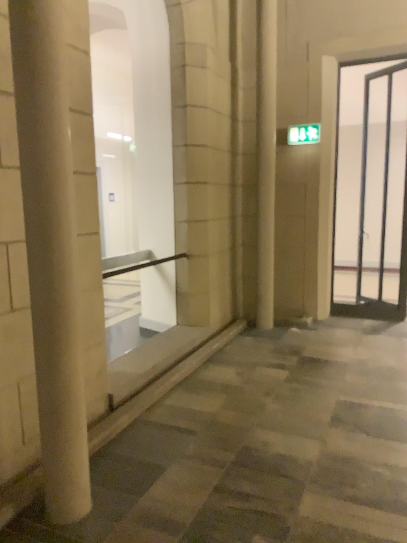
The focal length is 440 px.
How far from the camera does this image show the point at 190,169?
4754 millimetres

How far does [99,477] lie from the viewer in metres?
2.46

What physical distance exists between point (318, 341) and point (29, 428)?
305 centimetres

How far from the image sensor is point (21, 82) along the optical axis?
1.87m

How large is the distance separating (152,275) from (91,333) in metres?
1.77

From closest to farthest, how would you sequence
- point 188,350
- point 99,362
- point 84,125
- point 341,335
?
point 84,125
point 99,362
point 188,350
point 341,335

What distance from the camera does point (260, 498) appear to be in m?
2.25

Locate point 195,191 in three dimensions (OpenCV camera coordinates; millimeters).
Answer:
(-82, -806, 4797)

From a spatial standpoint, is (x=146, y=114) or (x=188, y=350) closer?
(x=188, y=350)

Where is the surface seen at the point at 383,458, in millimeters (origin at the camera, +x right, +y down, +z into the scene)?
(1060, 1127, 2598)

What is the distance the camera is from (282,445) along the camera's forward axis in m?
2.75

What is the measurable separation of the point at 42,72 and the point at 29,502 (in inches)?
80.5

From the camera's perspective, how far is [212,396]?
3.43 meters

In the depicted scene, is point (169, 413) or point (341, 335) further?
point (341, 335)

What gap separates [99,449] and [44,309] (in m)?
1.17

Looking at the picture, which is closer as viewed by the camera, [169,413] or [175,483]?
[175,483]

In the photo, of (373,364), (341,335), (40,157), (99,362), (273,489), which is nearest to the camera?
(40,157)

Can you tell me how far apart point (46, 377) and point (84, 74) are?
1.97 metres

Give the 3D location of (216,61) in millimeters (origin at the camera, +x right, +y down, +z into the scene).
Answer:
(147, -2197, 4781)

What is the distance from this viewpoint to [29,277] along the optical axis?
80.0 inches

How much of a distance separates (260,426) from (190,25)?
392 centimetres

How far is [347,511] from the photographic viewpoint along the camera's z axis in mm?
2160

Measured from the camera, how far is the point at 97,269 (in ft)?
10.8
